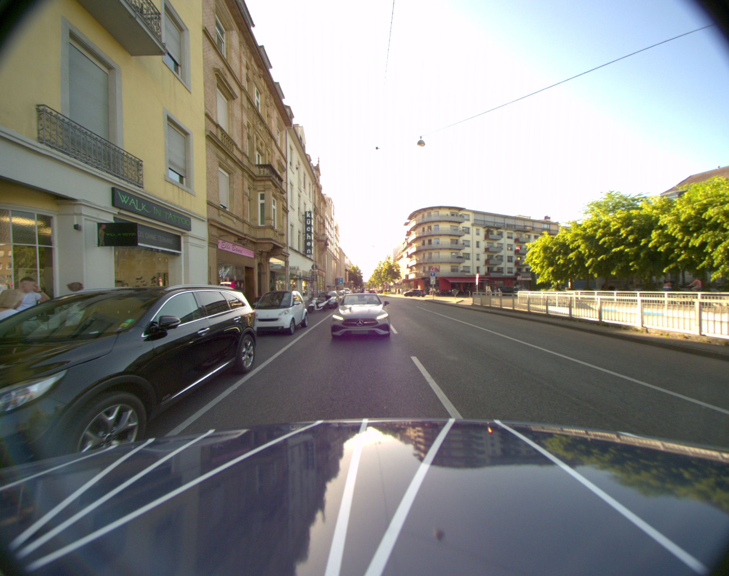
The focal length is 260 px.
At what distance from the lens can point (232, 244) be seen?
13.0m

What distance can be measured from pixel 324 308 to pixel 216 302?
46.7 feet

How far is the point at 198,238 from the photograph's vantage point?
1045 cm

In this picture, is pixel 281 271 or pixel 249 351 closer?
pixel 249 351

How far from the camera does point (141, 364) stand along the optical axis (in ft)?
8.29

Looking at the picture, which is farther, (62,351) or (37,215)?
(37,215)

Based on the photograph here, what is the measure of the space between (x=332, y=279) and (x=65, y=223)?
45837 mm

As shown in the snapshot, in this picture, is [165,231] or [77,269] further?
[165,231]

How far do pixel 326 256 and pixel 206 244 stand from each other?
3403cm

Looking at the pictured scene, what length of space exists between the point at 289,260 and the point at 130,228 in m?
16.6

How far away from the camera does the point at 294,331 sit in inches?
357

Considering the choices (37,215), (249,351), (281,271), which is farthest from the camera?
(281,271)

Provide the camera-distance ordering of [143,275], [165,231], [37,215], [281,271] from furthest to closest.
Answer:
[281,271]
[143,275]
[165,231]
[37,215]

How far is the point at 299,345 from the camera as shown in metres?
7.85

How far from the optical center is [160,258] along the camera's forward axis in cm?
1049

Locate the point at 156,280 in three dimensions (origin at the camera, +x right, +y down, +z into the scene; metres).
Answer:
(-8.50, -0.40, 10.38)

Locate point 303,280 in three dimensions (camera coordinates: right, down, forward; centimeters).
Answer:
(-680, -111, 2807)

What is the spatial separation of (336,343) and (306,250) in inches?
853

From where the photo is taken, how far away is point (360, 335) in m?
7.30

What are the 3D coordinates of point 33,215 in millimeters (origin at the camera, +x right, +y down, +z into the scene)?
(-7419, -1680, 5705)

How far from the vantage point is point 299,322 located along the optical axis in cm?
990

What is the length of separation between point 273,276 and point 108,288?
610 inches

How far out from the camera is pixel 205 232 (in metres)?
10.9
